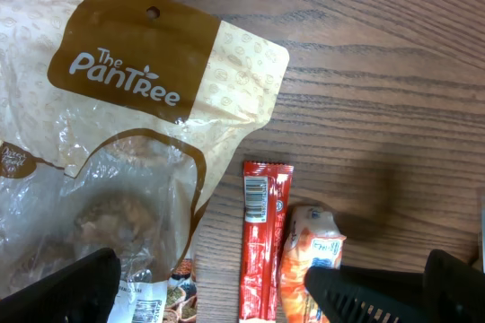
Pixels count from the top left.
the red stick pack separation from fingertips: 10 cm
